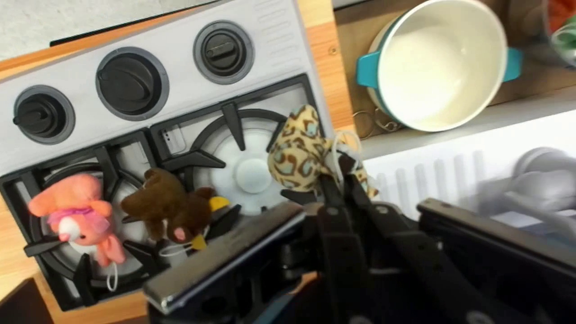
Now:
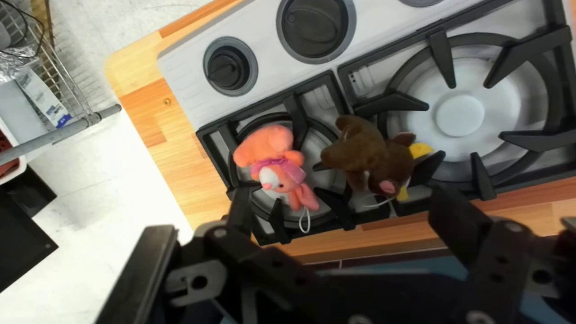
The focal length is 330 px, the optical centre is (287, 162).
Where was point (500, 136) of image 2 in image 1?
[281, 193]
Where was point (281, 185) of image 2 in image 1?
[82, 236]
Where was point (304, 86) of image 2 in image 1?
[118, 139]
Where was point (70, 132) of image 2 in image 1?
out of view
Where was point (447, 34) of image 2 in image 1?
[239, 107]
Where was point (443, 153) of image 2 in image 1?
[239, 206]
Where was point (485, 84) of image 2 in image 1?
[267, 150]
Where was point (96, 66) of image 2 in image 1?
out of view
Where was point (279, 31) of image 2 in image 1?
[97, 87]
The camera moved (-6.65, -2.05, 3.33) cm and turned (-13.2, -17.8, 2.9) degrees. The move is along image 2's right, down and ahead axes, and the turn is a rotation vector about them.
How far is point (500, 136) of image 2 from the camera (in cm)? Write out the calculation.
Match in image 1: (281, 193)
Lens distortion: small
With the camera's turn undone = (281, 193) rotated by (13.2, 17.8, -2.9) degrees = (387, 113)
Shift in x = 387 - 500 = -113 px
Pixels from centre = 387 - 287 = 100 px
Depth = (focal length * move right - pixels from centre * move ahead) / shift = (330 * (-6.65) - 100 * 3.33) / (-113) = (-2194.5 - 333) / (-113) = -2527.5 / (-113) = 22.4 cm
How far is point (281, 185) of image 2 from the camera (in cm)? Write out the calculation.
Match in image 1: (82, 236)
Lens distortion: small
With the camera's turn undone = (82, 236) rotated by (13.2, 17.8, -2.9) degrees = (209, 160)
Shift in x = 209 - 281 = -72 px
Pixels from centre = 209 - 287 = -78 px
Depth = (focal length * move right - pixels from centre * move ahead) / shift = (330 * (-6.65) - (-78) * 3.33) / (-72) = (-2194.5 - (-259.74)) / (-72) = -1934.76 / (-72) = 26.9 cm
